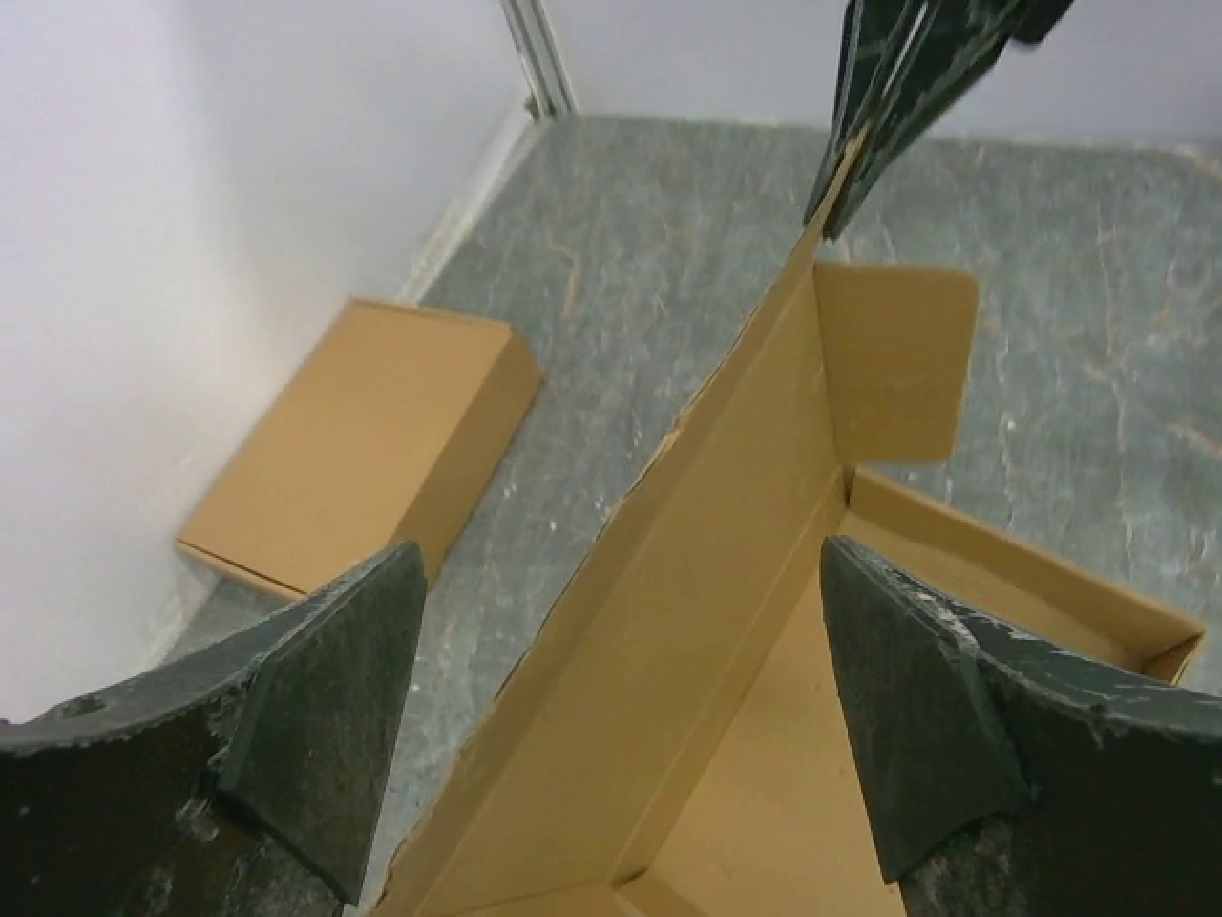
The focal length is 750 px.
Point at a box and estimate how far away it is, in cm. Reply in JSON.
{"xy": [384, 440], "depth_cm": 57.4}
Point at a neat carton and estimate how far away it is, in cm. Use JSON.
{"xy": [694, 830], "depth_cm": 43.4}
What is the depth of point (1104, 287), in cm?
56.3
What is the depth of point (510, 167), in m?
0.836
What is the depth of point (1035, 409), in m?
0.524
